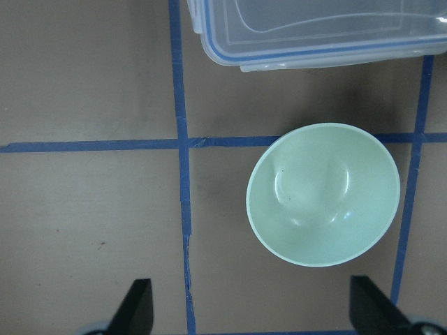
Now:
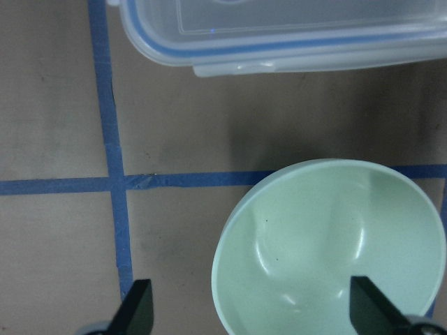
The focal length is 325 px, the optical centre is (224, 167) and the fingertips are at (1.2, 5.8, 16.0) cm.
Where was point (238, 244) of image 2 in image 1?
[262, 185]
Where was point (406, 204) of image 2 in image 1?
[376, 158]
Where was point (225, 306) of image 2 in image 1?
[256, 225]
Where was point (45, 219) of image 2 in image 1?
[136, 166]
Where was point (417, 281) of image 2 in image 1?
[380, 211]
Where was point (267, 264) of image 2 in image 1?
[282, 201]
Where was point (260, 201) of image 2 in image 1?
[278, 155]
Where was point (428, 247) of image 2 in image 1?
[389, 189]
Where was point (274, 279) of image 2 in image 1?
[287, 211]
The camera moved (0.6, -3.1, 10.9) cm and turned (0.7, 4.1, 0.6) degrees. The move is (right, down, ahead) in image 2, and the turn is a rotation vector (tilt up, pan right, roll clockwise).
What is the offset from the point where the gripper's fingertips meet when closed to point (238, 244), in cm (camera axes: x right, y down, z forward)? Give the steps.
Same point in image 1: (262, 185)
Lens distortion: small
With the camera's turn undone = (262, 185) rotated by (-0.7, -4.1, -0.6) degrees = (239, 189)
Parallax in y = 189 − 244 = -55 px
Pixels from centre = 189 − 167 = 22 px
Depth = (focal length × move down − pixels from centre × move ahead) ÷ parallax = (325 × (-3.1) − 22 × 10.9) ÷ (-55) = (-1007.5 − 239.8) ÷ (-55) = -1247.3 ÷ (-55) = 22.7 cm
Right of the camera = (x − centre x) × depth ÷ focal length = (238 − 224) × 22.7 ÷ 325 = 1.0 cm
Down from the camera = (y − centre y) × depth ÷ focal length = (244 − 167) × 22.7 ÷ 325 = 5.4 cm
Offset = (right, down, depth) − fingertips = (1.0, 5.4, 22.7) − (1.2, 5.8, 16.0) = (-0.2, -0.4, 6.7) cm
Between the fingers? no
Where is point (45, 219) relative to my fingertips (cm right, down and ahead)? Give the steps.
Same point in image 1: (136, 166)
Lens distortion: small
With the camera's turn undone = (136, 166) rotated by (-0.7, -4.1, -0.6) degrees = (111, 171)
Parallax in x = 111 − 45 = 66 px
Pixels from centre = 111 − 224 = -113 px
Depth = (focal length × move right − pixels from centre × move ahead) ÷ parallax = (325 × 0.6 − (-113) × 10.9) ÷ 66 = (195 − (-1231.7)) ÷ 66 = 1426.7 ÷ 66 = 21.6 cm
Right of the camera = (x − centre x) × depth ÷ focal length = (45 − 224) × 21.6 ÷ 325 = -11.9 cm
Down from the camera = (y − centre y) × depth ÷ focal length = (219 − 167) × 21.6 ÷ 325 = 3.5 cm
Offset = (right, down, depth) − fingertips = (-11.9, 3.5, 21.6) − (1.2, 5.8, 16.0) = (-13.1, -2.3, 5.6) cm
Between the fingers? no
